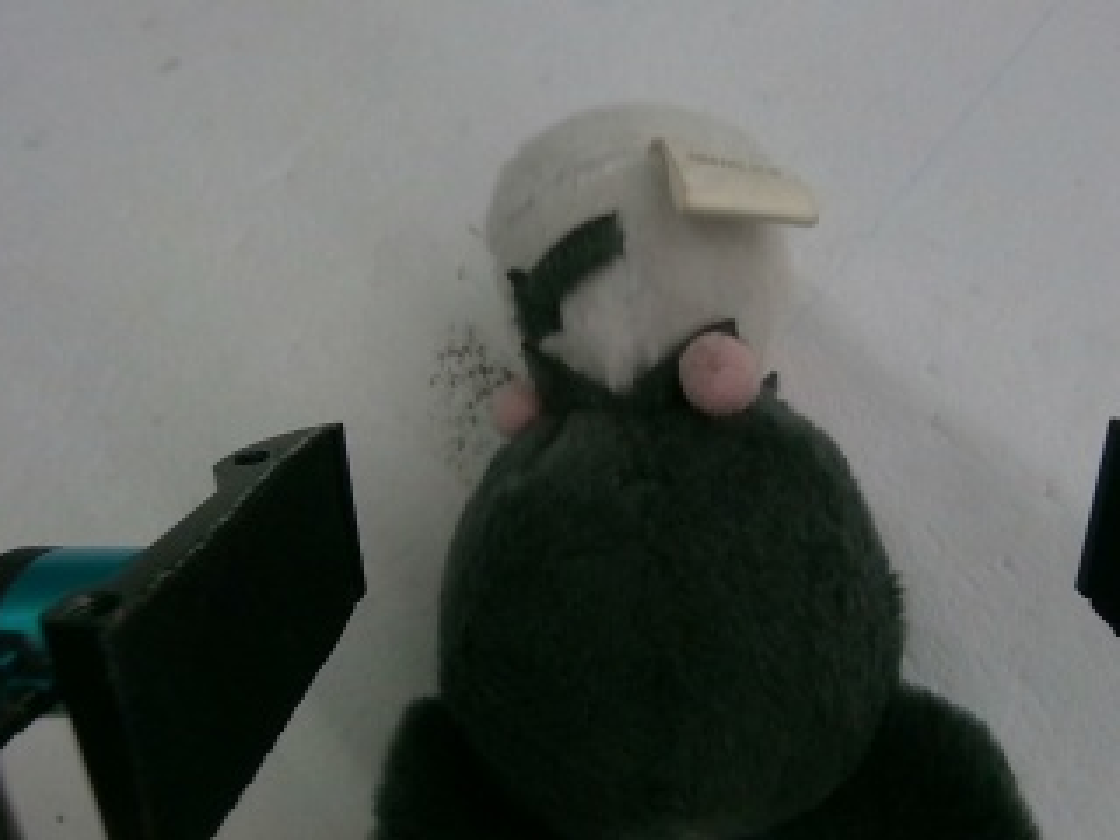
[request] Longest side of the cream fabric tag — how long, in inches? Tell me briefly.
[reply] About 0.8 inches.
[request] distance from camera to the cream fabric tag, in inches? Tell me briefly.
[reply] Close to 3.7 inches.
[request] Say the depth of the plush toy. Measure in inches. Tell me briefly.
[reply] Around 3.4 inches.
